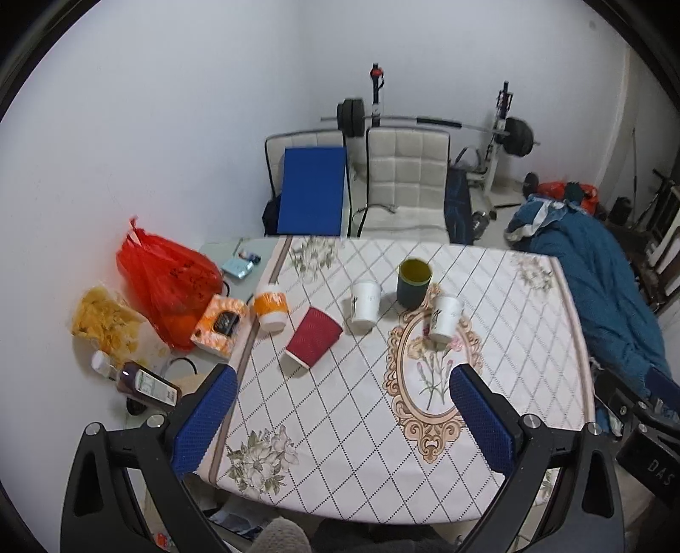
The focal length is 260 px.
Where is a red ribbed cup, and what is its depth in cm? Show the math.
Pixel: (313, 336)
Edges: (298, 363), (328, 315)
Span in the image = sqrt((328 - 298)**2 + (363 - 315)**2) = 57 px
Actual span ~ 10.7 cm
Distance = focal length * actual span / span in the image = 260 * 10.7 / 57 = 48.8 cm
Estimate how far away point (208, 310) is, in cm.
55.0
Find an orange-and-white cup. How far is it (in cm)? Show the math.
Pixel: (271, 306)
Edges: (265, 285), (276, 333)
Span in the image = sqrt((276 - 265)**2 + (333 - 285)**2) = 49 px
Actual span ~ 10.7 cm
Distance = focal length * actual span / span in the image = 260 * 10.7 / 49 = 56.8 cm
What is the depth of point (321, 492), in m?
0.355
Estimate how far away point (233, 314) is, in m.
0.542
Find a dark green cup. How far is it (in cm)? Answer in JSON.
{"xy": [413, 283], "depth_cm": 48.9}
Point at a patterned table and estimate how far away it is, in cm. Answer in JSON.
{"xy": [340, 426], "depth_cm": 43.2}
